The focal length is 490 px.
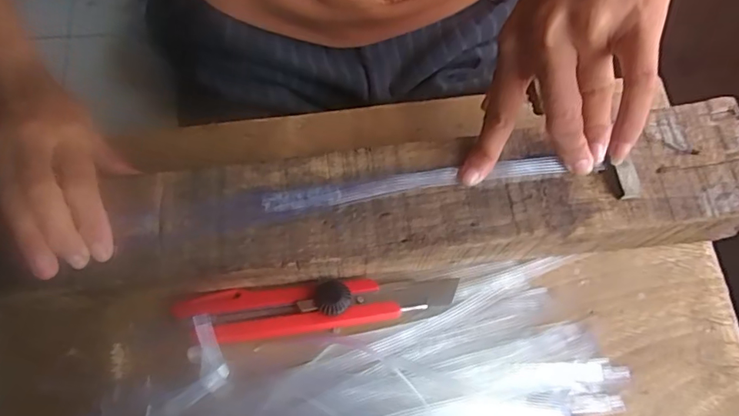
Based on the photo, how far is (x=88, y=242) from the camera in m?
0.25

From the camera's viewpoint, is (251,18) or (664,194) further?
(251,18)

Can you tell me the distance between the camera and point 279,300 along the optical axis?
29.5cm

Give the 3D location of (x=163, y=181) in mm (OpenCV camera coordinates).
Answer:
(-122, -16, 281)

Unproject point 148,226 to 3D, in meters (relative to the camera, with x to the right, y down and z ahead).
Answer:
(-0.126, 0.010, 0.269)

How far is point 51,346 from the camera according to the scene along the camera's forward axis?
290 millimetres

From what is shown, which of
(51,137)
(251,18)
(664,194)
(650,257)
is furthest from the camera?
(251,18)

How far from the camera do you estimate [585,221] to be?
0.28 m

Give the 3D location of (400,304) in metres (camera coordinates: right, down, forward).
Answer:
(0.018, 0.059, 0.299)

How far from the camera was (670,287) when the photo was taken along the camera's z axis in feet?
1.06

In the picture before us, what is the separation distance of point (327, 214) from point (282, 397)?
0.358ft

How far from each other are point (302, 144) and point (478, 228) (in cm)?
13.8

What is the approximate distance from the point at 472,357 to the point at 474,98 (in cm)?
17.7

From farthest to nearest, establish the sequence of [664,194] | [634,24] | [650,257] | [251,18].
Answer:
[251,18]
[650,257]
[664,194]
[634,24]

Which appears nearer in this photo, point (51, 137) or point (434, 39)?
point (51, 137)

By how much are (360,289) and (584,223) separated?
12.9cm

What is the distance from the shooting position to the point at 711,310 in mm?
319

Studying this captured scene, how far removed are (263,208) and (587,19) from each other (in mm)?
182

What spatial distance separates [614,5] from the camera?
232mm

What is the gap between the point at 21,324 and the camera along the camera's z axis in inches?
11.35

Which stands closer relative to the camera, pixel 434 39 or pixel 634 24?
pixel 634 24

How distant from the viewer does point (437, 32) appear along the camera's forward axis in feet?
1.41

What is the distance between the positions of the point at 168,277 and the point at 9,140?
0.387 feet
